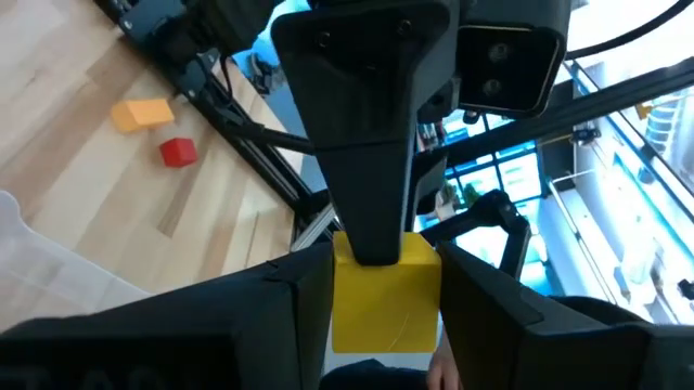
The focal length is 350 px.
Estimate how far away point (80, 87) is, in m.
0.38
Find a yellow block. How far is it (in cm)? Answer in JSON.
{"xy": [386, 296], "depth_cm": 10.0}
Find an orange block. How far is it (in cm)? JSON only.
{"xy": [136, 114], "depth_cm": 39.9}
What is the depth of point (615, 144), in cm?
395.1
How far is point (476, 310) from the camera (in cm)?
7.4
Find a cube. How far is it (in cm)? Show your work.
Pixel: (179, 153)
Endpoints: (163, 157), (194, 147)
Size in pixels = √((194 - 163)² + (157 - 147)²) = 33 px
Physical size ≈ 4.0 cm
Depth = focal length × physical size / size in pixels = 350 × 4.0 / 33 = 42.4 cm
